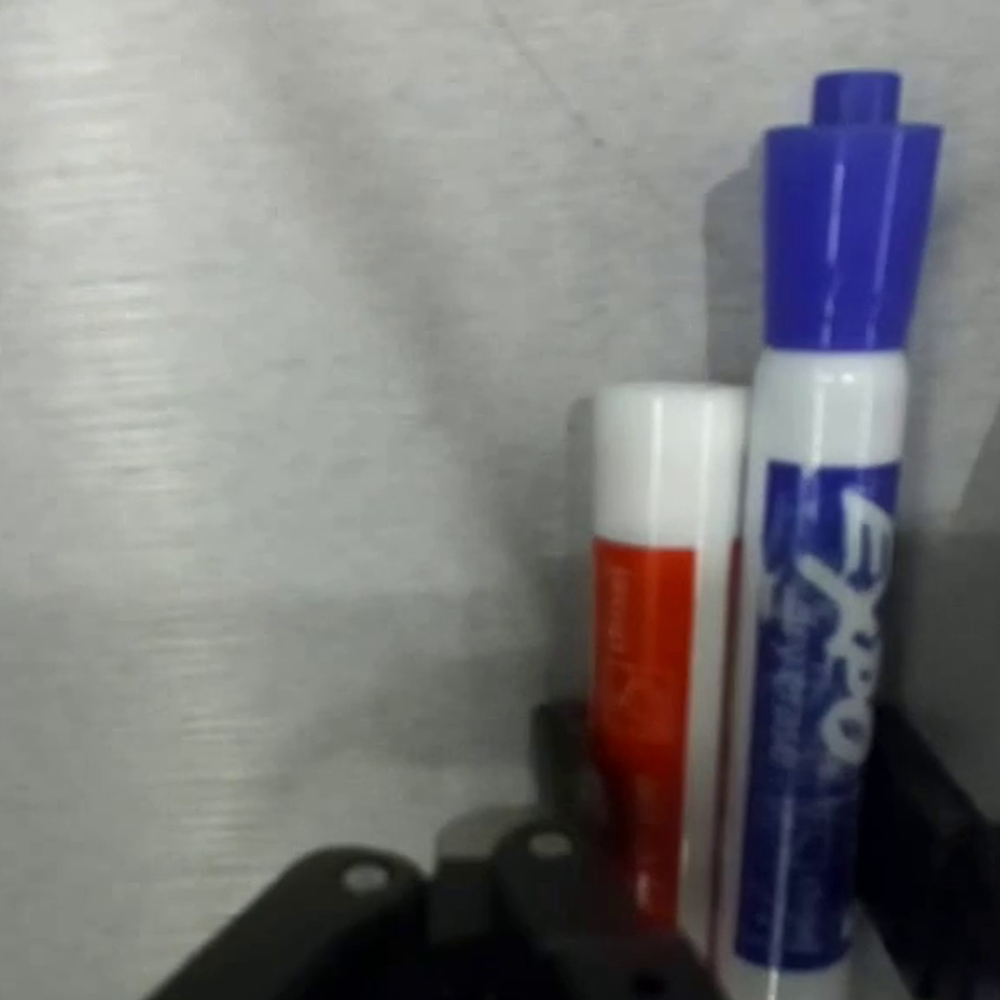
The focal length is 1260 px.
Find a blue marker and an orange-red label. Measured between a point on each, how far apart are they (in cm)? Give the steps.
Blue marker: at (850, 166), depth: about 12.9 cm
Orange-red label: at (643, 575), depth: about 14.7 cm
Offset across the image: about 4.5 cm
Depth offset = 14.7 - 12.9 = 1.8 cm
Straight-line distance = sqrt(offset across the image^2 + depth offset^2) = sqrt(4.5^2 + 1.8^2) = 4.8 cm
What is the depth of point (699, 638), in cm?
14.9
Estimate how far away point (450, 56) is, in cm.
14.9
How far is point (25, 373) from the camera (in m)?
0.166
